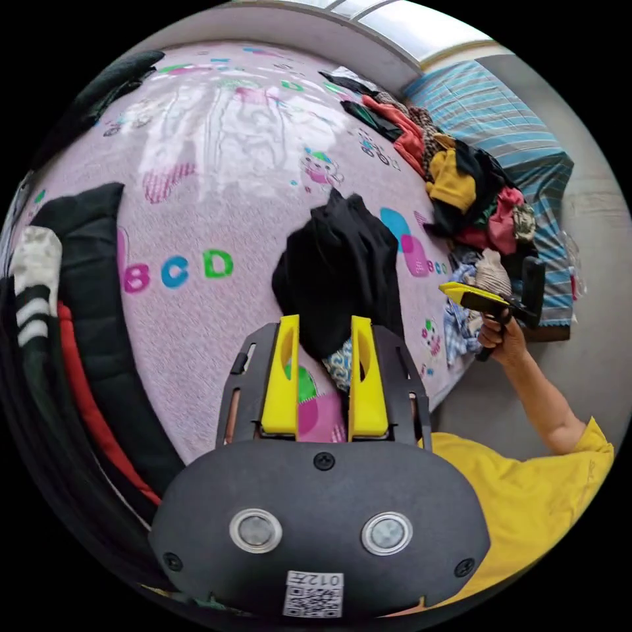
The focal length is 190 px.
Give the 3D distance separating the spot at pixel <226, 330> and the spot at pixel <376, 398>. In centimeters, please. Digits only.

25.5

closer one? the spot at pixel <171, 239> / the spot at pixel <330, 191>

spot at pixel <171, 239>

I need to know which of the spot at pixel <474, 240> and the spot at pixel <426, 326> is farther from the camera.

spot at pixel <474, 240>

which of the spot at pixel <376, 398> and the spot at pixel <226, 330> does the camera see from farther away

spot at pixel <226, 330>

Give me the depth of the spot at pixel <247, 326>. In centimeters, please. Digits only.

28.1

